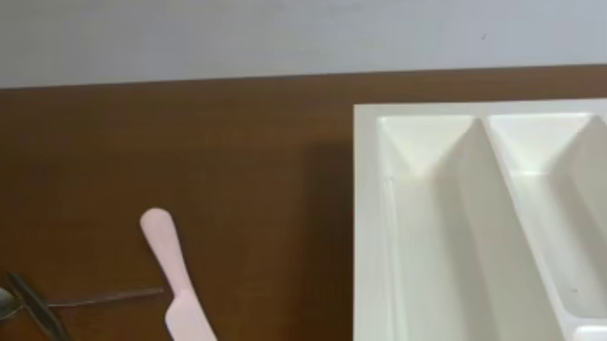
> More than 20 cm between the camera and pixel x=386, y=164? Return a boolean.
True
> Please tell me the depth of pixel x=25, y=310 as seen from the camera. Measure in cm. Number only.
33.5
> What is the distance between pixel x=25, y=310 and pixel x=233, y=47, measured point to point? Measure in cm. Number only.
36.3
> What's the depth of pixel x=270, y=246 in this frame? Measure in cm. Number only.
37.5
